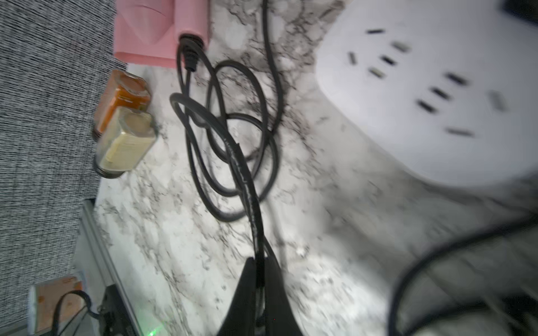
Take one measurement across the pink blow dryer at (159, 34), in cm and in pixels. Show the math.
Real size ≈ 10.3 cm
Endpoints: (114, 34), (208, 34)
Apparent size = 208 - 114 = 94 px
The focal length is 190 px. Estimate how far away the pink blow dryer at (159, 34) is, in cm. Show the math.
Depth = focal length × real size / apparent size = 190 × 10.3 / 94 = 20.8 cm
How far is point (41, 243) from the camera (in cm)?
40.5
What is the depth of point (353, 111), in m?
0.093
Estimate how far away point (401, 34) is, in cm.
8.3
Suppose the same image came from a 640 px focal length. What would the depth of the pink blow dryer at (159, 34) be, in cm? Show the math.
Depth = focal length × real size / apparent size = 640 × 10.3 / 94 = 70.1 cm
